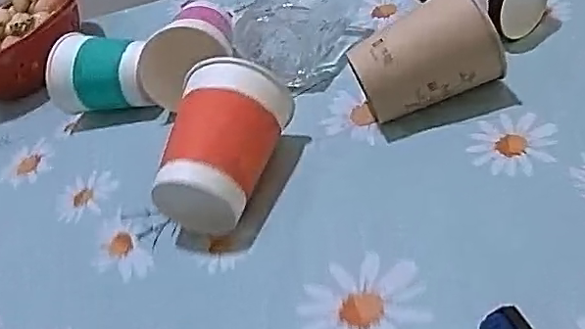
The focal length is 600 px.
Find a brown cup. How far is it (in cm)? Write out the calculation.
Position in the image: (436, 50)
Edges: (406, 14), (447, 97)
Span in the image = sqrt((447 - 406)^2 + (97 - 14)^2) = 93 px
Actual span: about 5.7 cm
Distance = focal length * actual span / span in the image = 600 * 5.7 / 93 = 36.8 cm
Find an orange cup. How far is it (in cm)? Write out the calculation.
Position in the image: (235, 108)
Edges: (176, 222), (255, 64)
Span in the image = sqrt((255 - 176)^2 + (222 - 64)^2) = 177 px
Actual span: about 10.8 cm
Distance = focal length * actual span / span in the image = 600 * 10.8 / 177 = 36.6 cm
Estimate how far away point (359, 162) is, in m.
0.368
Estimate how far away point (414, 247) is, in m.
0.300
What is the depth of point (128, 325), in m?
0.335
